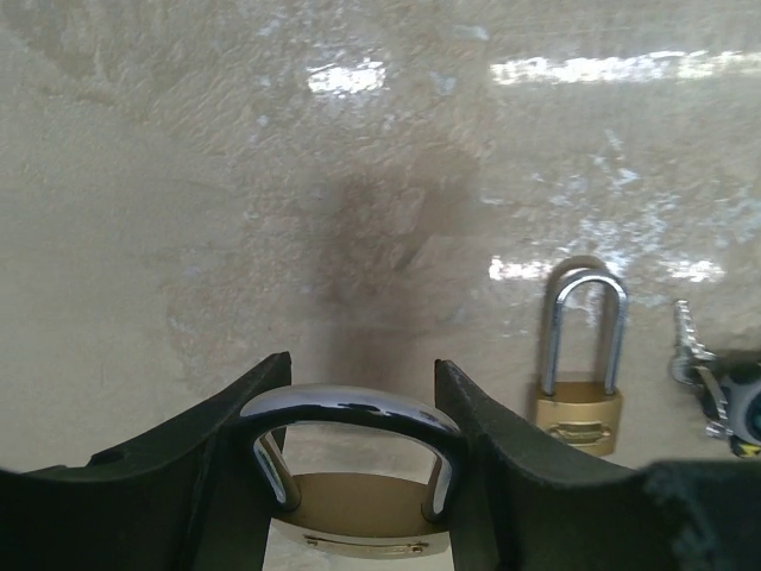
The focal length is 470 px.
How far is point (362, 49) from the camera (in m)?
0.133
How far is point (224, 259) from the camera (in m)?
0.165
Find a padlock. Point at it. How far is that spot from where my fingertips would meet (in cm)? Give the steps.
Where the fingertips would meet: pixel (362, 366), depth ≈ 14.8 cm
Padlock: pixel (579, 405), depth ≈ 16.4 cm
Forward = object depth - fingertip depth = 16.4 - 14.8 = 1.6 cm
Right of the fingertips ≈ 7.6 cm
Down from the fingertips ≈ 1.7 cm
Total distance = √(forward² + right² + down²) = √(1.6² + 7.6² + 1.7²) = 8.0 cm
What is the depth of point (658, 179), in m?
0.140
